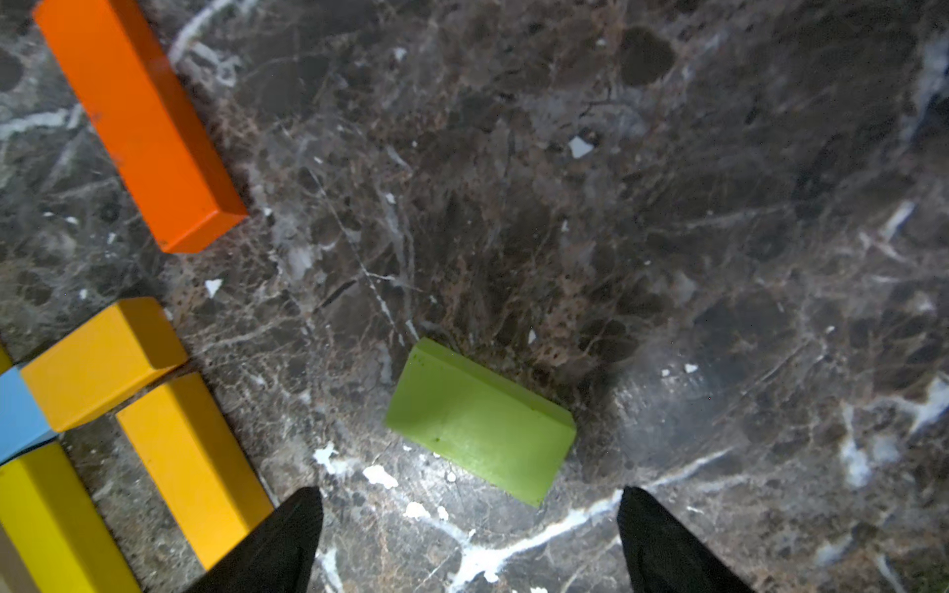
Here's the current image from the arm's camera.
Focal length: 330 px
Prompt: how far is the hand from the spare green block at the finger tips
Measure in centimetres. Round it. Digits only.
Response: 2

